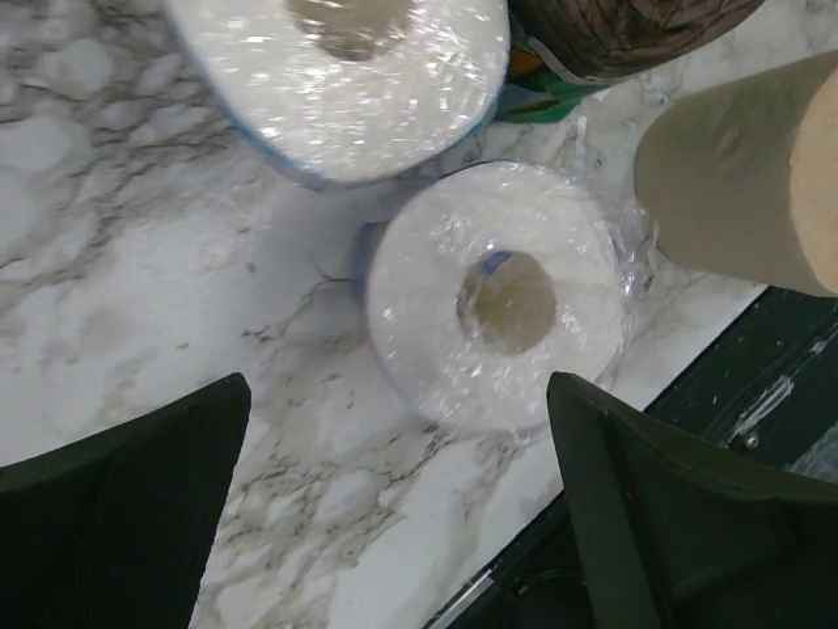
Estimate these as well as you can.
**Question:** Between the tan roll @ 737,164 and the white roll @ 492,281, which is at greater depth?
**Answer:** Looks like the tan roll.

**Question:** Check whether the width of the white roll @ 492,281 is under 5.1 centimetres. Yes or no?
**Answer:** no

